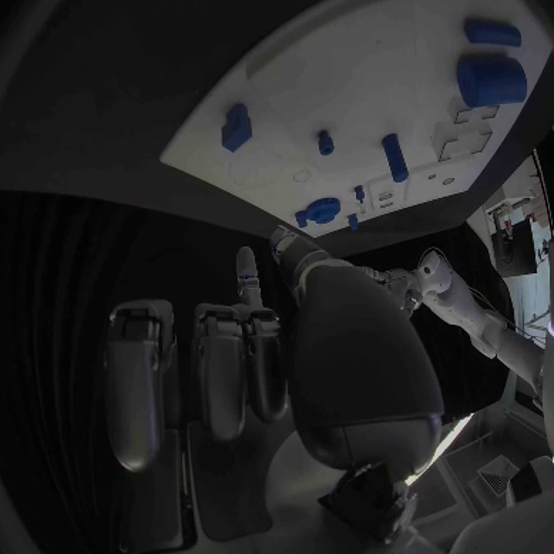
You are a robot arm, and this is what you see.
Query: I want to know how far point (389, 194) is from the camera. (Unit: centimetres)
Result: 28.2 cm.
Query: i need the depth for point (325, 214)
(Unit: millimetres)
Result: 312 mm.
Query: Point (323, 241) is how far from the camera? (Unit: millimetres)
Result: 538 mm.
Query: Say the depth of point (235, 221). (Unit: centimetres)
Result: 33.6 cm.
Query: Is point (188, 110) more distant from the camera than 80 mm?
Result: Yes.
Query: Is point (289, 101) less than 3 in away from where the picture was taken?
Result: No.
